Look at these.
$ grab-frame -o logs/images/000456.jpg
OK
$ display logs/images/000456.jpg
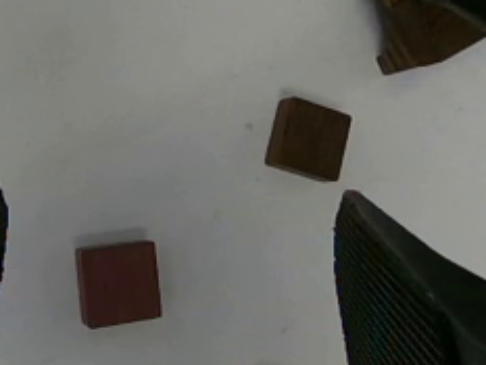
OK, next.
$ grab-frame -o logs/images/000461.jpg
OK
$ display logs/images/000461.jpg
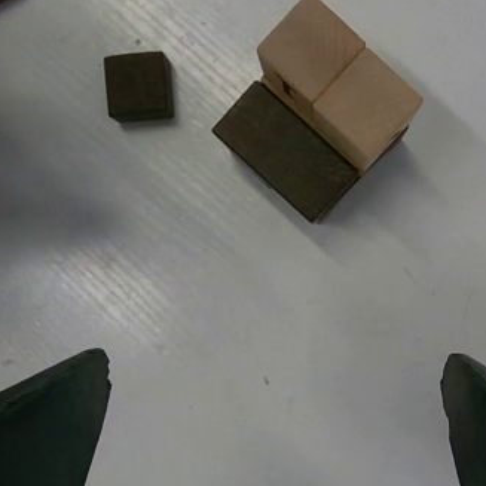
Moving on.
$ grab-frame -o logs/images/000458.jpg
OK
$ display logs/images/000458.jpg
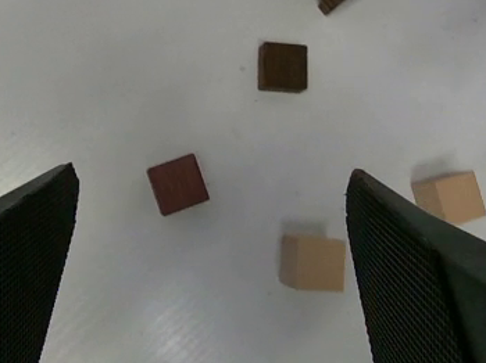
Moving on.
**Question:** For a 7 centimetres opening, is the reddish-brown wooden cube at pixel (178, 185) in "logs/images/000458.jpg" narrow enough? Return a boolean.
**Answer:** True

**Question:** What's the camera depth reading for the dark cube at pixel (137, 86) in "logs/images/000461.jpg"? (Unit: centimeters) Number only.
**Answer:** 28.2

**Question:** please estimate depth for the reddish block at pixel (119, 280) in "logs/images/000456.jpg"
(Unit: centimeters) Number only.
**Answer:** 31.1

